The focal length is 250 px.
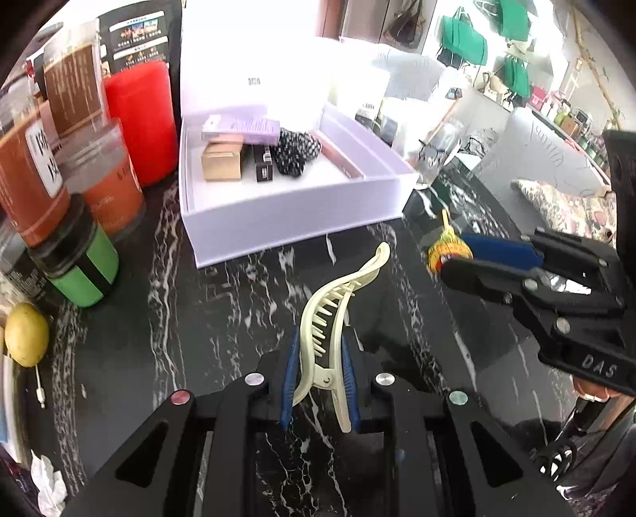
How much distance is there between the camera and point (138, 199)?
0.20 meters

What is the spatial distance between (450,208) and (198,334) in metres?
0.33

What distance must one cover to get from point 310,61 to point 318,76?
3.9cm

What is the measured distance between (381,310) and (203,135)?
0.26 m

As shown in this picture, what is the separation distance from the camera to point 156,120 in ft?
0.62

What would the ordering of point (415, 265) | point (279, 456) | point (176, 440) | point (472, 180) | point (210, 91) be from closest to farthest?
point (176, 440) → point (279, 456) → point (415, 265) → point (210, 91) → point (472, 180)

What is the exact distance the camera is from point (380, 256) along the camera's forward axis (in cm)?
14.1

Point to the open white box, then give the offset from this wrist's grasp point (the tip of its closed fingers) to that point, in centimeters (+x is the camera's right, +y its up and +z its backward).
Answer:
(294, 218), offset (-1.8, 7.7, -6.7)

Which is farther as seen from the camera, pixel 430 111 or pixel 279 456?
pixel 430 111

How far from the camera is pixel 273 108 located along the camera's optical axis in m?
0.30

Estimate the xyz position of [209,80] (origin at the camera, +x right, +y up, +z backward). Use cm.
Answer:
(-15.8, 27.7, -25.3)

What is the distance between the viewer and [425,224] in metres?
0.27

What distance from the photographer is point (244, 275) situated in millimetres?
195

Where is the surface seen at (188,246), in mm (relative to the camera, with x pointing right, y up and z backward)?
(-118, 21, -202)

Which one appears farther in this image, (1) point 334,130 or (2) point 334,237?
(1) point 334,130

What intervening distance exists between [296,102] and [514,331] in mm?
418

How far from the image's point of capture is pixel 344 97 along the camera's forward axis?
1.150ft

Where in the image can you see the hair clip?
(339, 317)

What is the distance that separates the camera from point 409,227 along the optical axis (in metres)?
0.26
